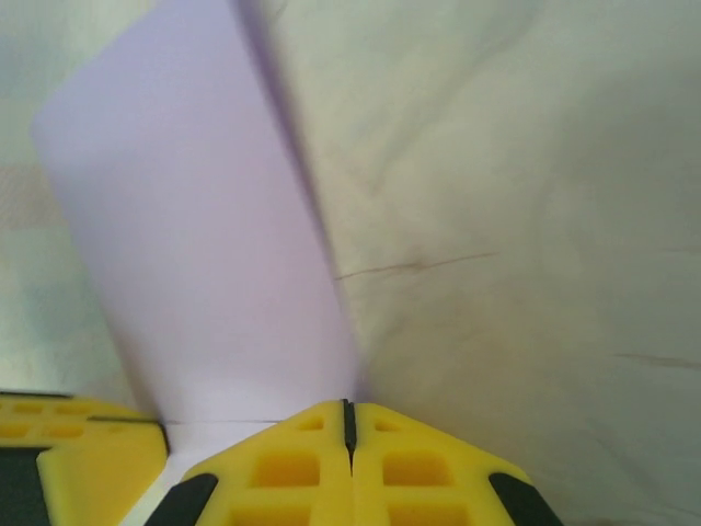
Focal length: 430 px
The real-world distance between the paper seen at [197, 252] and the spot at pixel [252, 423] is approximately 5 centimeters.
The paper seen at [197, 252] lies at roughly 12 centimeters from the camera.
From the spot at pixel [22, 434] to the spot at pixel [21, 292] it is 9 centimeters.
